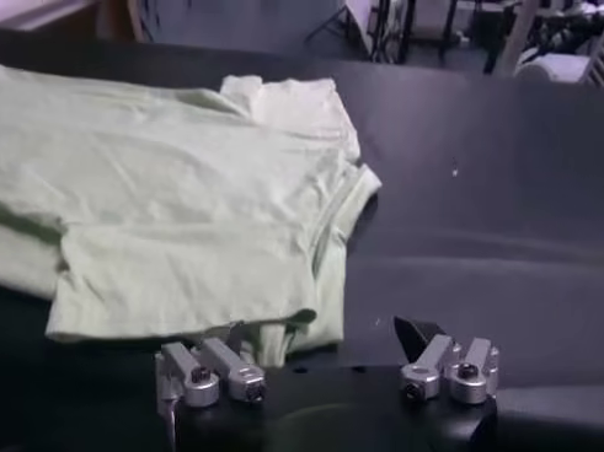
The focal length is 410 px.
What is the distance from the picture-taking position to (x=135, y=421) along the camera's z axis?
23.1 centimetres

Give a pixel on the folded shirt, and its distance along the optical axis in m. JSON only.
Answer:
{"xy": [140, 184], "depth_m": 0.383}

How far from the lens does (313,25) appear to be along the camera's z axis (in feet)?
12.19

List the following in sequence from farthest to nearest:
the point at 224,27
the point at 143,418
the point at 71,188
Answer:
the point at 224,27 → the point at 71,188 → the point at 143,418

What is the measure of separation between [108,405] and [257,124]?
13.53 inches

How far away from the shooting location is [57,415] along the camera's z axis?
23.3cm

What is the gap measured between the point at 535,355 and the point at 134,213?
1.086 ft

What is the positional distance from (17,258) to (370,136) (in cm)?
37.4

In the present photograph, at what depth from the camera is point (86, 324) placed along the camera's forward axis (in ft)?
0.85

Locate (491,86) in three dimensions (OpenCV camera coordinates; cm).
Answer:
(29.1, -21.4, 62.1)

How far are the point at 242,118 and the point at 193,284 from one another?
0.27 m

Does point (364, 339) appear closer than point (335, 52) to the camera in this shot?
Yes

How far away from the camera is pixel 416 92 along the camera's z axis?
59.0 cm

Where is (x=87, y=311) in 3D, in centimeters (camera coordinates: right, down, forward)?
(-14.2, 5.7, 26.6)

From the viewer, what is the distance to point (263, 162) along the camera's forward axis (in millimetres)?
422

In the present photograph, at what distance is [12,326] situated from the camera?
0.892ft

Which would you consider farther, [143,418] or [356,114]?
[356,114]

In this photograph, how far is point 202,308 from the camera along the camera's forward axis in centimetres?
27.5
